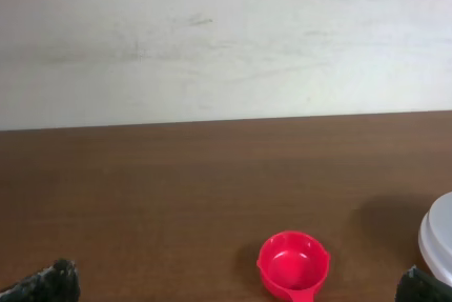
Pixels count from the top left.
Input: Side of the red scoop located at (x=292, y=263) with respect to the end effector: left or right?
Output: right
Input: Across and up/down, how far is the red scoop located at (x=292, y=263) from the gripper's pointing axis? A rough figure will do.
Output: right by 2 inches, down by 6 inches
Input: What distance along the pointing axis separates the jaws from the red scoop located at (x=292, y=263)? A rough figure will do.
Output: about 7 inches
